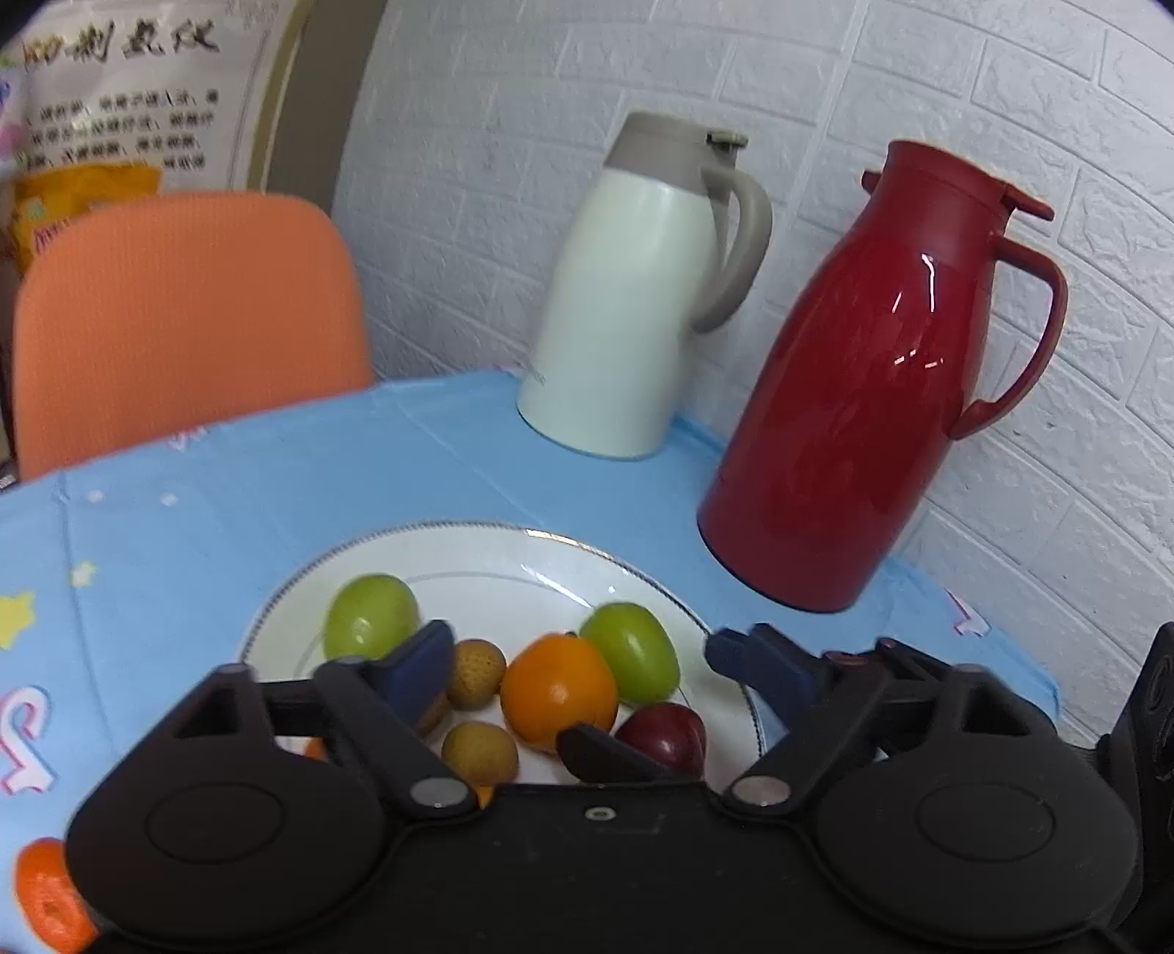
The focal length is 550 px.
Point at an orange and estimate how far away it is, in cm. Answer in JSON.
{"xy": [560, 684], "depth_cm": 17.2}
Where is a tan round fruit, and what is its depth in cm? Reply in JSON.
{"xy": [478, 664], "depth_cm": 19.2}
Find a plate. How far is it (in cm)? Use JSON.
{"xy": [503, 584], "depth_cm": 25.7}
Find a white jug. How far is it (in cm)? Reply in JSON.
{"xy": [637, 282], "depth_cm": 34.2}
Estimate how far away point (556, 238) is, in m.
0.51
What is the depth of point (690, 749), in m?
0.18
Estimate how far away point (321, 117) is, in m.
0.63
